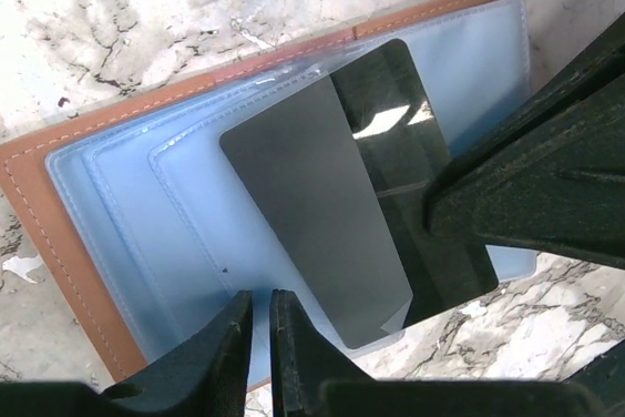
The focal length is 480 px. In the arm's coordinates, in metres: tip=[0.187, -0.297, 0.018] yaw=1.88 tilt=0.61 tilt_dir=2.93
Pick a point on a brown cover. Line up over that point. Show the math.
Brown cover: at (17, 159)
Where the gripper would land: (261, 299)
Offset right in the picture: about -0.061 m
Offset up in the picture: about 0.047 m
Picture right, in the arm's axes = (cos(yaw), sin(yaw)) = (cos(1.88), sin(1.88)) = (-0.304, 0.953)
Picture up, in the arm's axes = (-sin(yaw), cos(yaw)) = (-0.953, -0.304)
Move = offset right * picture right + offset up * picture up = -0.061 * (-0.304, 0.953) + 0.047 * (-0.953, -0.304) = (-0.026, -0.072) m
Target = tip + move = (0.187, -0.297) + (-0.026, -0.072) = (0.161, -0.369) m
Distance to move = sqrt((-0.026)^2 + (-0.072)^2) = 0.077 m
Lined up before the move (within 0.02 m)? 0.077 >= 0.02, so no
